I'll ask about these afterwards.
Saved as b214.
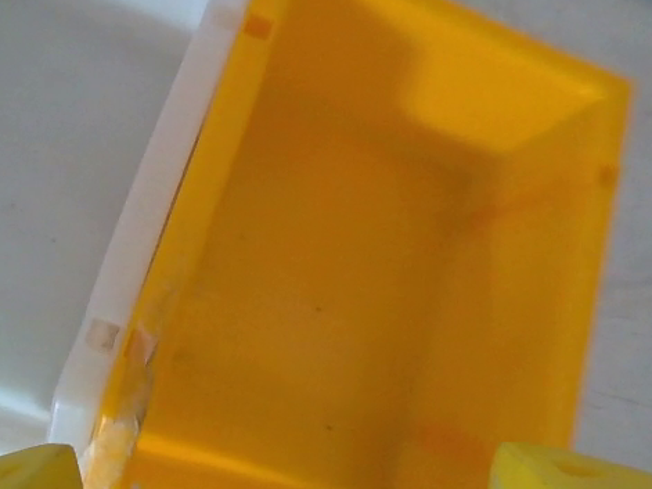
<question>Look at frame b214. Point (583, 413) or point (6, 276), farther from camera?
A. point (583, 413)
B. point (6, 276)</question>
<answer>A.</answer>
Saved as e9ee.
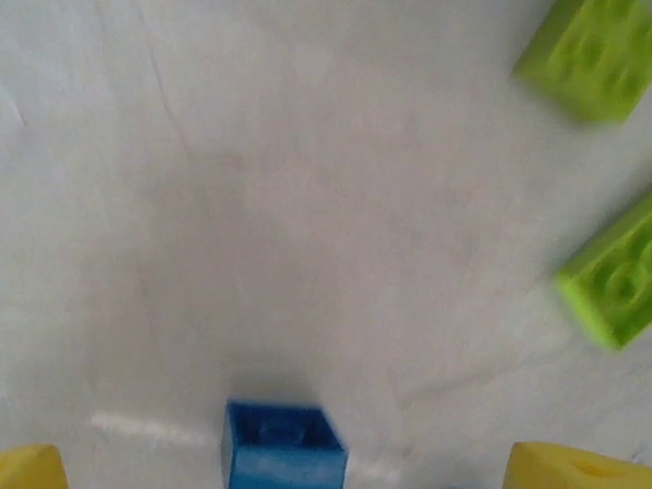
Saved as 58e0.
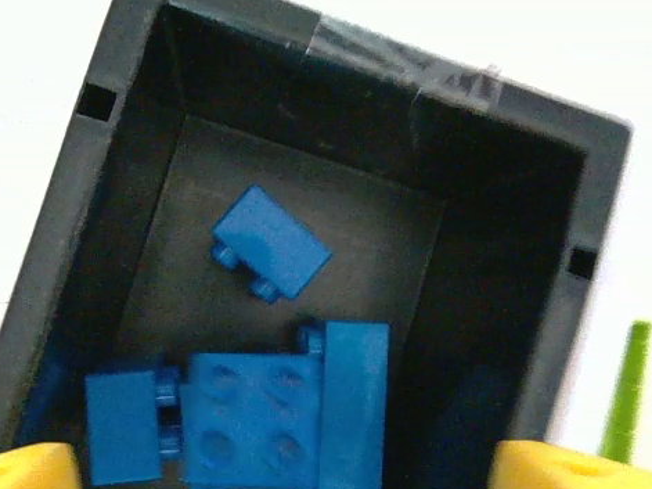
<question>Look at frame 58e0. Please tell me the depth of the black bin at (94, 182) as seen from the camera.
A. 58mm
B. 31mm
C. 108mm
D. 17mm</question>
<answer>C.</answer>
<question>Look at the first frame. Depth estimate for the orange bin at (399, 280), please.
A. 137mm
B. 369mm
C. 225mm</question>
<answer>C.</answer>
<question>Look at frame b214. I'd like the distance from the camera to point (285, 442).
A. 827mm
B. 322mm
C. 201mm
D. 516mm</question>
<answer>C.</answer>
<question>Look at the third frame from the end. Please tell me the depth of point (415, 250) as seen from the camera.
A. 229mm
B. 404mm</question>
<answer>A.</answer>
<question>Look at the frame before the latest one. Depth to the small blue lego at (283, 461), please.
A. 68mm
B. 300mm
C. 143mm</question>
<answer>C.</answer>
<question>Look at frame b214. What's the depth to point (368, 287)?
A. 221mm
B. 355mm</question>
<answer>A.</answer>
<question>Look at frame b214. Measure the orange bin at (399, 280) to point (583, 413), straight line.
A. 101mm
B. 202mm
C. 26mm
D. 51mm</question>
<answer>A.</answer>
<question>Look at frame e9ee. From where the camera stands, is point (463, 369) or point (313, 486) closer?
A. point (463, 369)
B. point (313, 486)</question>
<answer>B.</answer>
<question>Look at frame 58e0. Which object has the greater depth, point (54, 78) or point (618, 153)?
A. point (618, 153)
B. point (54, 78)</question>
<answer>B.</answer>
